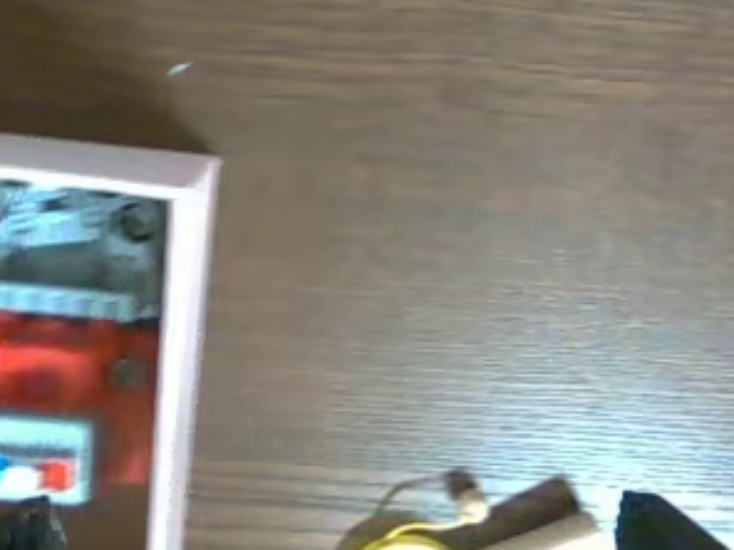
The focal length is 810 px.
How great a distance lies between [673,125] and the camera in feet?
0.947

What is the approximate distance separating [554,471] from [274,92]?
0.575 feet

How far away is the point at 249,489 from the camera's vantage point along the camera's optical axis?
0.977 feet

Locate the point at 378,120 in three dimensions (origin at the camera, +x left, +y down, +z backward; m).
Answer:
(-0.003, -0.053, -0.275)

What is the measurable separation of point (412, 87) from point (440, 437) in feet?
0.419

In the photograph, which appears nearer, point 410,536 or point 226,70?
point 226,70

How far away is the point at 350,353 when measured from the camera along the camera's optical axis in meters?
0.291

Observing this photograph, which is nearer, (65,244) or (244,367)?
(65,244)

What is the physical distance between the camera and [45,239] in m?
0.210

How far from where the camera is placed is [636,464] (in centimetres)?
31.6

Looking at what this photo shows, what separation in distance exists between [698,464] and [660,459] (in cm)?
1.5

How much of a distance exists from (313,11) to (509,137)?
0.263 feet

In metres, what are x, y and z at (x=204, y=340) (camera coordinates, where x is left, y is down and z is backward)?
(0.058, 0.023, -0.283)

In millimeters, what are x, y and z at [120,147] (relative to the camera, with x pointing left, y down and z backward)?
(81, -42, -259)

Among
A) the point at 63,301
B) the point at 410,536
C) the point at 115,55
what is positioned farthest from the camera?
the point at 410,536

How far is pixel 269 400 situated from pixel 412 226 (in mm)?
81

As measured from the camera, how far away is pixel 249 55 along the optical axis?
0.869ft

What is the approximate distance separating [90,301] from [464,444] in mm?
155

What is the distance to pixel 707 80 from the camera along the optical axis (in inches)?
11.29

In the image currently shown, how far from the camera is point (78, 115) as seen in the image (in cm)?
26.1

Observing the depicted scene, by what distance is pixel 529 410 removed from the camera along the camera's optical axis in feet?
1.000

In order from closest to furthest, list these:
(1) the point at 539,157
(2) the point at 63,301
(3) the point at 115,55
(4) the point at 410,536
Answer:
(2) the point at 63,301 → (3) the point at 115,55 → (1) the point at 539,157 → (4) the point at 410,536
